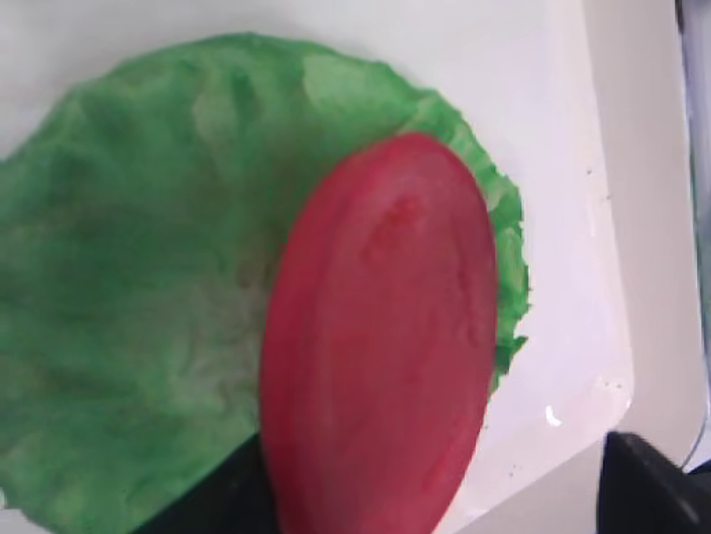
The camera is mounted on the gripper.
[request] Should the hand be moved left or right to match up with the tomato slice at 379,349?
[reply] left
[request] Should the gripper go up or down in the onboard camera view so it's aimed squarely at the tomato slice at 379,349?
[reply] up
